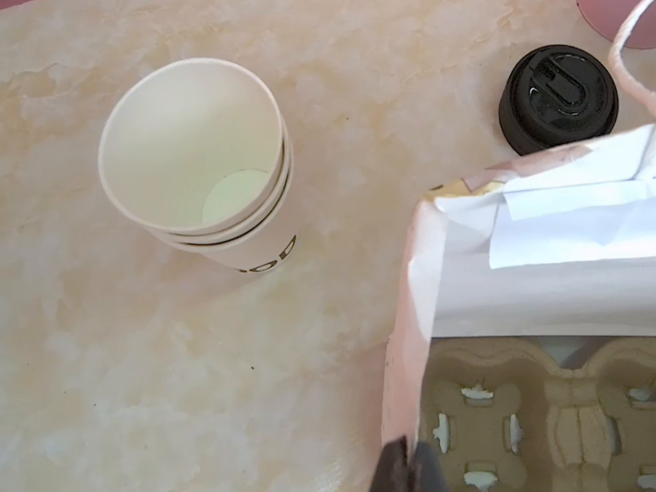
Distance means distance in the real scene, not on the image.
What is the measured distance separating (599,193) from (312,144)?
30.4 cm

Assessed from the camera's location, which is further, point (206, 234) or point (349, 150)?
point (349, 150)

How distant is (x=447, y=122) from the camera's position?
396 mm

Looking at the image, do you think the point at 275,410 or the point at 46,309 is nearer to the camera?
the point at 275,410

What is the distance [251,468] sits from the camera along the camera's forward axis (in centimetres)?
34.9

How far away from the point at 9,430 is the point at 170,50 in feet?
0.93

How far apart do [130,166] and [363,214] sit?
0.563 ft

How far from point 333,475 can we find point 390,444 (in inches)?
10.57

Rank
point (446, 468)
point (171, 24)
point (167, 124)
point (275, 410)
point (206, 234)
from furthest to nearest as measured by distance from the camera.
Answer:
point (171, 24)
point (275, 410)
point (446, 468)
point (167, 124)
point (206, 234)

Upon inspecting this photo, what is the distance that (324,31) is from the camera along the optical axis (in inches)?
16.96

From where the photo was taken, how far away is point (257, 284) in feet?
1.25

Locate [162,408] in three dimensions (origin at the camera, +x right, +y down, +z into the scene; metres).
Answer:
(-0.106, 0.097, 0.366)

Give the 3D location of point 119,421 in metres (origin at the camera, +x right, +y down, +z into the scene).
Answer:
(-0.132, 0.104, 0.367)

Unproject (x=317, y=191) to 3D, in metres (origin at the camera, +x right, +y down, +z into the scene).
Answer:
(-0.006, -0.042, 0.393)

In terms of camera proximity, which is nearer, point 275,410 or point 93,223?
point 275,410

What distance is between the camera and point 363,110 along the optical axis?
1.336 feet

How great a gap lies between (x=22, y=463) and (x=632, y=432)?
38.7 centimetres

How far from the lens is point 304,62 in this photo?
424mm

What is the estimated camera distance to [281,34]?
1.421 feet

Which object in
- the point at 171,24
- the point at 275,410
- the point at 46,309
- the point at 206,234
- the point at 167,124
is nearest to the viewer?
the point at 206,234

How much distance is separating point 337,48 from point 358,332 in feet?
0.76

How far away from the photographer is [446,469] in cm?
31.9

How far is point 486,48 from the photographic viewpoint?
41.0cm
